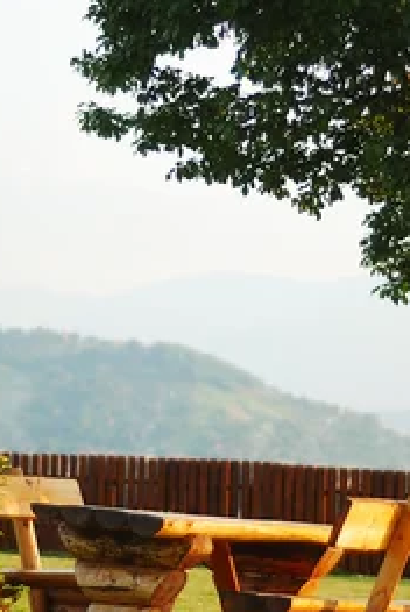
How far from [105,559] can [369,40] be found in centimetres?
406

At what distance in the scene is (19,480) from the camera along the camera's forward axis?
13.5 metres

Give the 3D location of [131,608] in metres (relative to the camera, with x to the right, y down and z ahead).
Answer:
(-0.44, 1.83, 12.03)

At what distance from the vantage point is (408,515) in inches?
456

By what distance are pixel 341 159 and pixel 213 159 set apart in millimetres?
1027

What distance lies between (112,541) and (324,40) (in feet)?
12.6

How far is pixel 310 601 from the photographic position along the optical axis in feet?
37.6

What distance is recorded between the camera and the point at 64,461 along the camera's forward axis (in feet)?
109

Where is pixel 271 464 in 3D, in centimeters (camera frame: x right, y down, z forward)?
(105, 249, 3125)

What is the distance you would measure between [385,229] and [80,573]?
4711 mm

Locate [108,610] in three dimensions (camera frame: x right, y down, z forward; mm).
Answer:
(-588, 1857, 12127)

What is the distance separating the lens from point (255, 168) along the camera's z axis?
15.3m

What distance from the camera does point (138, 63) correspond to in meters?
14.7

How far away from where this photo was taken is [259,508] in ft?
103

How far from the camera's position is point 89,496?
33092 millimetres

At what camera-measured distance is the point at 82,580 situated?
12019 millimetres
